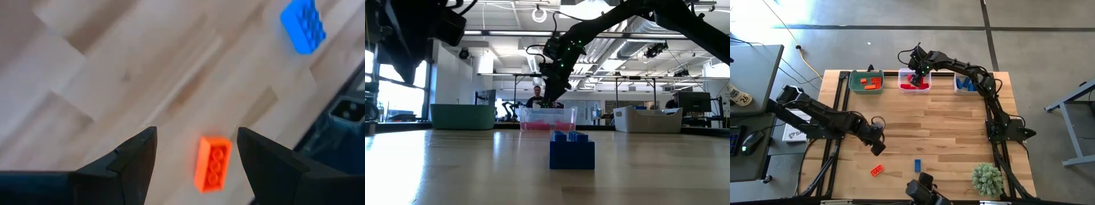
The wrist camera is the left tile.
fingertips to the orange block at (212, 162), forward component along the gripper's pointing direction only?
[1] 6.4 cm
[2] 12.8 cm
[3] 18.1 cm
[4] 9.1 cm
[4]
need to line the fingers up with the blue block at (304, 25), which way, left or right?
[1] left
[2] right
[2]
Left or right: which way must the jaws travel to line up with the orange block at (212, 162)?
[1] right
[2] left
[1]
My hand camera: how far up or down to the orange block at (212, 162) from my aim?
[1] 8.9 cm down
[2] 8.9 cm up
[1]
How far away does the blue block at (304, 25) sit from the point where this was shot?
[1] 11.4 cm
[2] 22.6 cm
[3] 44.9 cm
[2]
